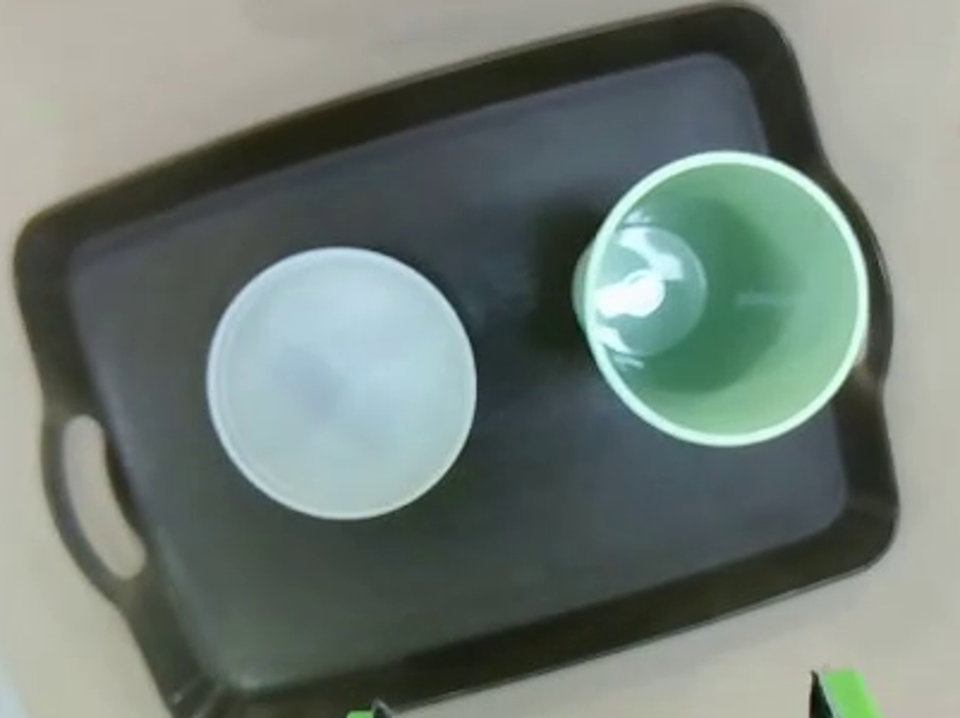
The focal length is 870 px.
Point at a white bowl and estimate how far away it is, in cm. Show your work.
Location: (343, 379)
Edge pixels: (207, 384), (475, 384)
Size in pixels = 475 - 207 = 268 px
True size ≈ 12.2 cm
Depth = focal length × true size / size in pixels = 870 × 12.2 / 268 = 39.6 cm
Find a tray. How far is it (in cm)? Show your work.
Location: (582, 534)
Edge pixels: (381, 89), (546, 667)
Size in pixels = √((546 - 381)² + (667 - 89)²) = 601 px
True size ≈ 29.6 cm
Depth = focal length × true size / size in pixels = 870 × 29.6 / 601 = 42.8 cm
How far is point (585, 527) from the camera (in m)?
0.435
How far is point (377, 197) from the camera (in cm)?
39.3
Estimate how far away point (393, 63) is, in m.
0.387
